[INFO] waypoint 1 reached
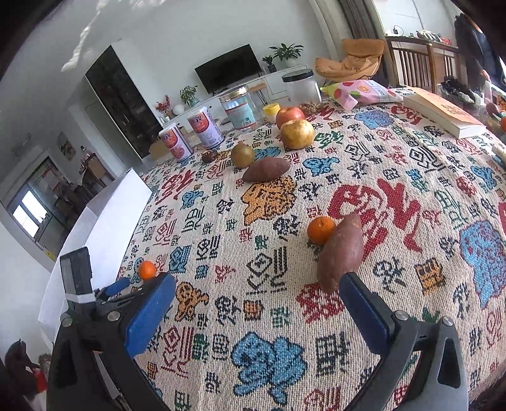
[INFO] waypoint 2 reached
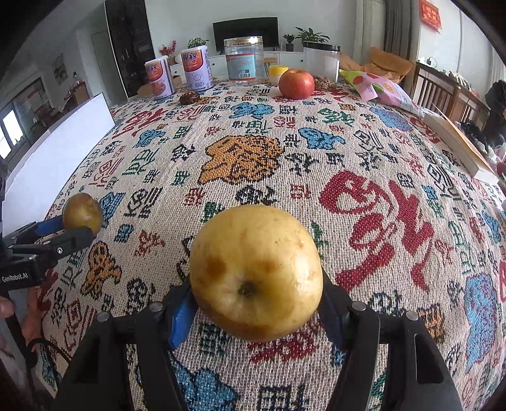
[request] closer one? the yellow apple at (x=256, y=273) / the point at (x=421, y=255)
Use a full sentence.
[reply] Depth-wise, of the yellow apple at (x=256, y=273) and the point at (x=421, y=255), the nearer is the yellow apple at (x=256, y=273).
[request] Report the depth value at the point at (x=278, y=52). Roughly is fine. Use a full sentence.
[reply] The picture puts the point at (x=278, y=52) at a depth of 182 cm.
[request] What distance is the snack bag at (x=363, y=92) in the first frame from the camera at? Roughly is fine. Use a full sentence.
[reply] The estimated depth of the snack bag at (x=363, y=92) in the first frame from the camera is 35 cm.
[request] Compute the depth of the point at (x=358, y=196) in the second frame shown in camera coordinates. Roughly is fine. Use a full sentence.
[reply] From where the picture was taken, the point at (x=358, y=196) in the second frame shown is about 16 cm away.
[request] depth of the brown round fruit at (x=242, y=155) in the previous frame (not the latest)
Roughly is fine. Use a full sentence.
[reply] Along the camera's viewing axis, the brown round fruit at (x=242, y=155) in the previous frame (not the latest) is 35 cm out.
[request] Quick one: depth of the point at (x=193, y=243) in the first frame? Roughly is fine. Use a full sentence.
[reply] Seen from the camera, the point at (x=193, y=243) in the first frame lies at a depth of 29 cm.
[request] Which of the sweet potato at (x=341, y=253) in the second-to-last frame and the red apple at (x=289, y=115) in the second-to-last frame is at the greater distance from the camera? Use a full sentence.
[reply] Of the sweet potato at (x=341, y=253) in the second-to-last frame and the red apple at (x=289, y=115) in the second-to-last frame, the one farther from the camera is the red apple.
